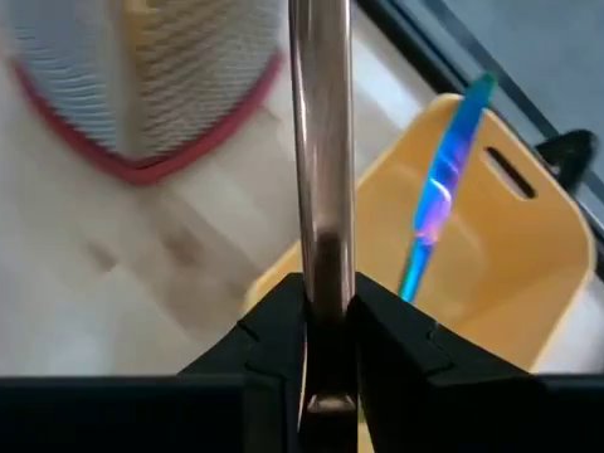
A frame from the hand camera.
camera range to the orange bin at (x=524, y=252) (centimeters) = 29.2
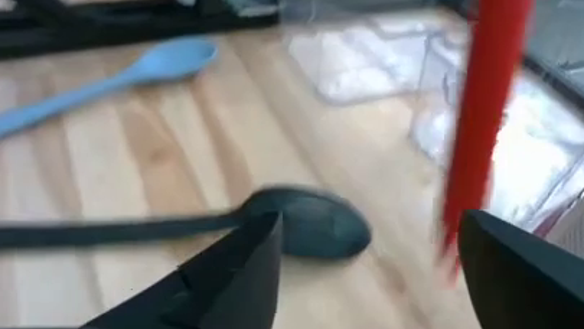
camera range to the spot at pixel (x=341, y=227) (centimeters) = 35.6
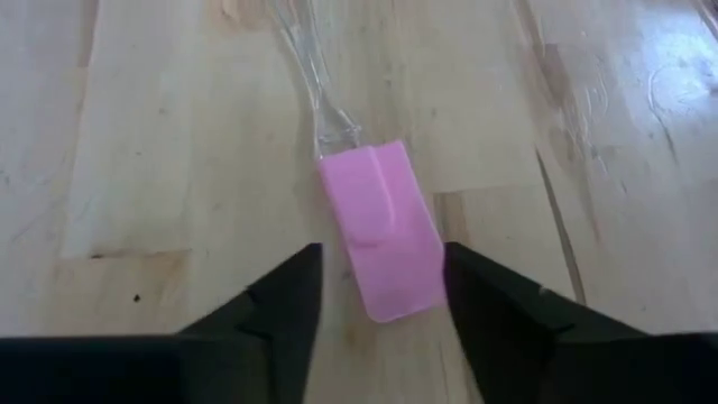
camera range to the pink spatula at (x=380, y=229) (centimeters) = 12.8
